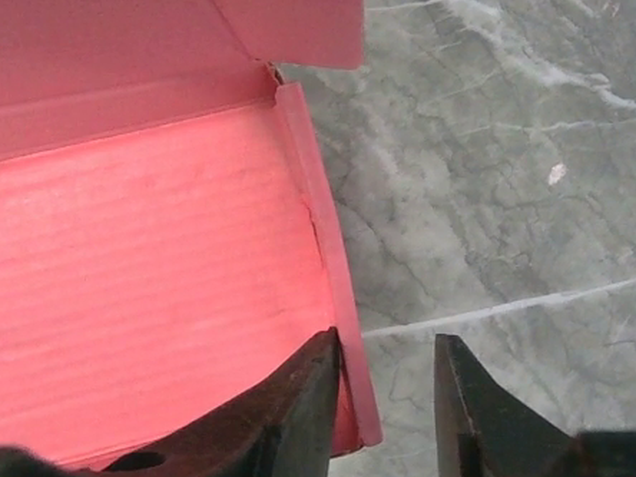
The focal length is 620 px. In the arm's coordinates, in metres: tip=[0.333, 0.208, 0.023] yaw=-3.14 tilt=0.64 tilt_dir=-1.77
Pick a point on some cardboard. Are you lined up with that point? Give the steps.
Cardboard: pixel (69, 257)
Spot straight below the gripper: (382, 301)
Gap right in the picture ≈ -0.077 m
Gap up in the picture ≈ 0.014 m
Picture right, in the arm's axes = (cos(yaw), sin(yaw)) = (cos(-3.14), sin(-3.14)) = (-1.000, -0.002)
Picture up, in the arm's axes = (-sin(yaw), cos(yaw)) = (0.002, -1.000)
Move = gap right * picture right + gap up * picture up = -0.077 * (-1.000, -0.002) + 0.014 * (0.002, -1.000) = (0.077, -0.014) m
Goal = tip + move = (0.333, 0.208) + (0.077, -0.014) = (0.410, 0.194) m
Length of the move = sqrt(0.077^2 + (-0.014)^2) = 0.078 m
Lined up (within 0.02 m)? 0.078 >= 0.02, so no
